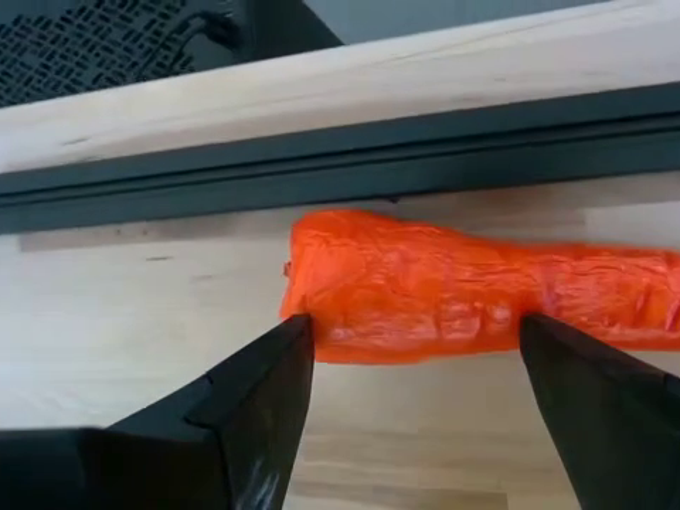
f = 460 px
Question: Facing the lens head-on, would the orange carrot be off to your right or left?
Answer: left

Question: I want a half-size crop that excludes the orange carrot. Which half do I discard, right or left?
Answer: right

